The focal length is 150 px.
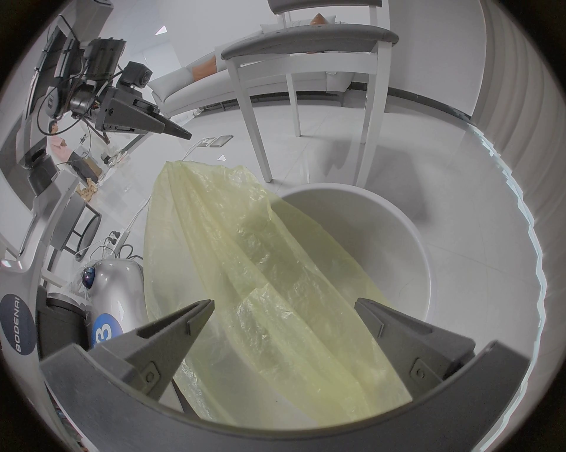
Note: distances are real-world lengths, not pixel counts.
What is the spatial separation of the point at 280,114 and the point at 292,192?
1.109m

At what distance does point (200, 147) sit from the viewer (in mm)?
904

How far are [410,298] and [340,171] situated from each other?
1.672 feet

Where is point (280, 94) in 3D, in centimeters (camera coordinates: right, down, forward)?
(-2.3, -128.7, 119.9)

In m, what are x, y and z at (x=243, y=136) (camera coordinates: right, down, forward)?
(-0.241, -0.554, 0.847)

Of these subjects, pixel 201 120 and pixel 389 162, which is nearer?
pixel 389 162

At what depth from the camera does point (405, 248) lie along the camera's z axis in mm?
147

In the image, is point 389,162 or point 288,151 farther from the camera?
point 288,151

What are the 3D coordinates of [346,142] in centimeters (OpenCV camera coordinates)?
(30.7, -40.4, 64.5)

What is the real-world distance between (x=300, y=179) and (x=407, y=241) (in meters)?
0.456

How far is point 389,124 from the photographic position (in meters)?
0.707

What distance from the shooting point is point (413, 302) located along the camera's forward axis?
116mm

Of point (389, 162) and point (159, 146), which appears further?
point (159, 146)

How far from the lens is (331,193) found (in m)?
0.189

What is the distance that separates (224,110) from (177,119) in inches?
43.34

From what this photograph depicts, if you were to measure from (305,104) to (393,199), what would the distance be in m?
1.099

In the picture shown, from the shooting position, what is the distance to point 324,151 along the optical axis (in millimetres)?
624

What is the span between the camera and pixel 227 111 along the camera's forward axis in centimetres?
133.0

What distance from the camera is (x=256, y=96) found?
129.9cm

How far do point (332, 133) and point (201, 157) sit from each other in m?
0.769

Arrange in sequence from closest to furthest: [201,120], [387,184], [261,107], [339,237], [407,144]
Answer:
[339,237] < [387,184] < [407,144] < [261,107] < [201,120]

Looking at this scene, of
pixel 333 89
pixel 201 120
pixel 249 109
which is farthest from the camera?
pixel 201 120

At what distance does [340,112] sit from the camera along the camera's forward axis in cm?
85.9
